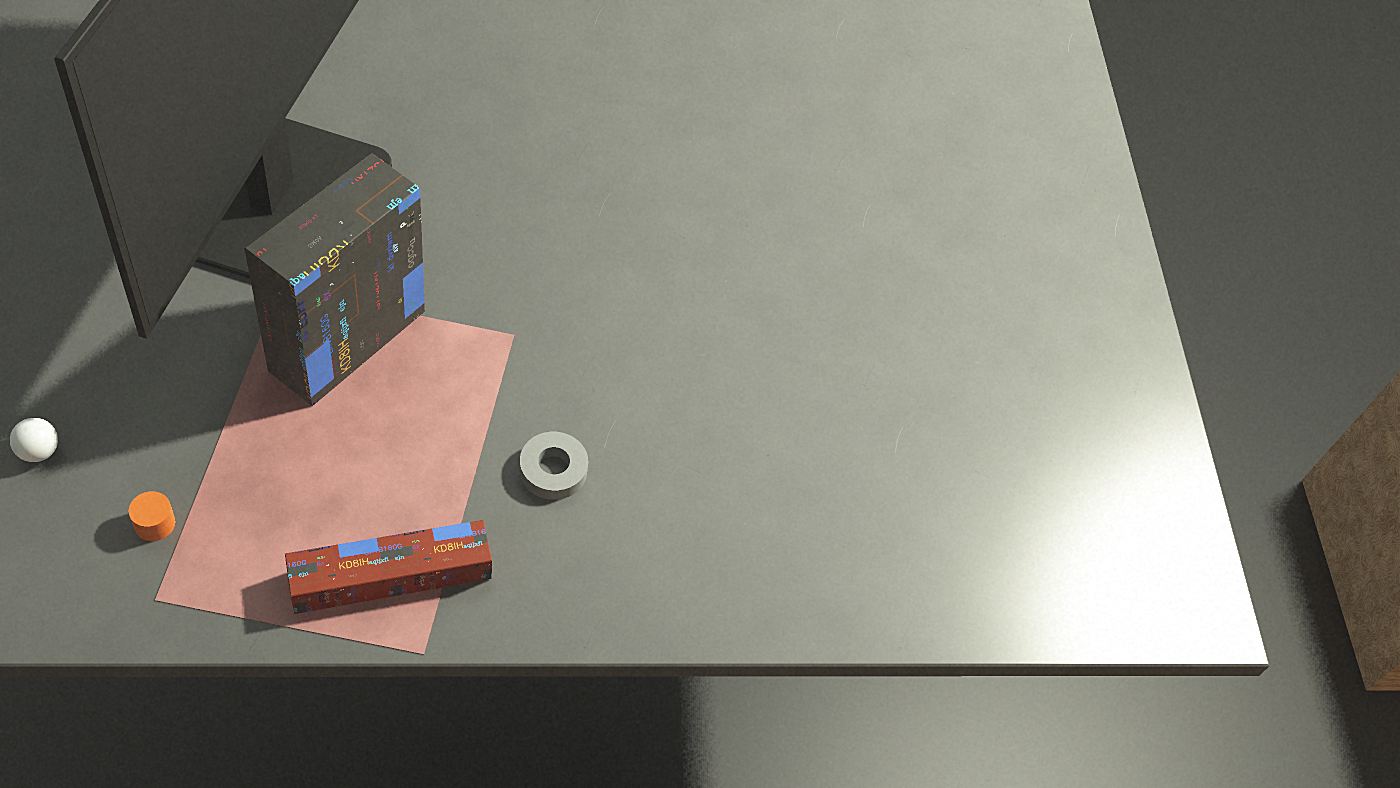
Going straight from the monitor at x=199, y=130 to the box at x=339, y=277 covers 18 cm.
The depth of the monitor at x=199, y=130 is 142 cm.
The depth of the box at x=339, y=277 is 147 cm.
